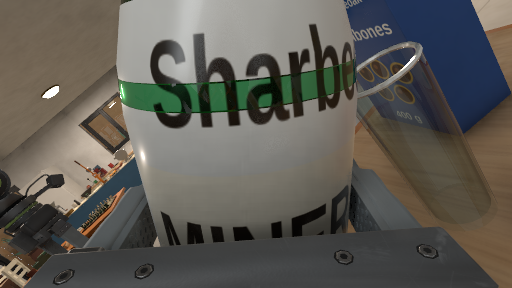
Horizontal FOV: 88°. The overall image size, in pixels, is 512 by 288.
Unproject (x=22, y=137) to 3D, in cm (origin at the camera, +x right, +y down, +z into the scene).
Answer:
(-498.8, -13.9, 569.5)

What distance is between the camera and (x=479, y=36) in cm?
32.8

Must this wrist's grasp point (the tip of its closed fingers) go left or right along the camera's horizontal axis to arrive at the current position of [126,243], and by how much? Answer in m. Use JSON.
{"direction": "left", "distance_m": 0.046}

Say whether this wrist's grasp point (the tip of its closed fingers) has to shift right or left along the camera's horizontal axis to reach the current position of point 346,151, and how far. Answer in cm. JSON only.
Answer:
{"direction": "right", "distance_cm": 3.4}

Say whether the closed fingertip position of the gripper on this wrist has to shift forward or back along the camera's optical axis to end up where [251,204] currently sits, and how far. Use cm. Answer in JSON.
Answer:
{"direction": "back", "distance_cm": 8.3}

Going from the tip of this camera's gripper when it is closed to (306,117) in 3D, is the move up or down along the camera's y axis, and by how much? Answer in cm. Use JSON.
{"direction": "up", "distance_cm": 2.2}

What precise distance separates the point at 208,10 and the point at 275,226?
6.4 cm

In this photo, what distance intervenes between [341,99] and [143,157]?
0.066 m

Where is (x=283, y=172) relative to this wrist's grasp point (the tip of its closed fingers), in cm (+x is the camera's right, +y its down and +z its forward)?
(1.1, -0.6, -8.5)

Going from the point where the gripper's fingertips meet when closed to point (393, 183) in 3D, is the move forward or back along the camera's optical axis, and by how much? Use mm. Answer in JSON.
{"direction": "forward", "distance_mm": 217}

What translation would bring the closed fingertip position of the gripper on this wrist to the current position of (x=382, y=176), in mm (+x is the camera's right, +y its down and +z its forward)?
(194, 35, 241)

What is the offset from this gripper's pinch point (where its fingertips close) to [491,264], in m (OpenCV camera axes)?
(0.212, 0.092, 0.074)

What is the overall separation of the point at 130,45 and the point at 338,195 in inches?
3.24

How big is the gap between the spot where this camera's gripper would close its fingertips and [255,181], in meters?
0.086

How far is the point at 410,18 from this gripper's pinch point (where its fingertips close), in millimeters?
279

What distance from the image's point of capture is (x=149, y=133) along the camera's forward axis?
7.9 centimetres

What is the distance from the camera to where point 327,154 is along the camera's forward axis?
8.4cm

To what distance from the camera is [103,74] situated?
631.2cm

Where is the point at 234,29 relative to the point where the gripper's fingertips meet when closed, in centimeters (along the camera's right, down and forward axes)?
(-0.3, -4.3, -9.8)

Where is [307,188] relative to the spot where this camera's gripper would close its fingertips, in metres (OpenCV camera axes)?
(0.019, -0.001, -0.080)
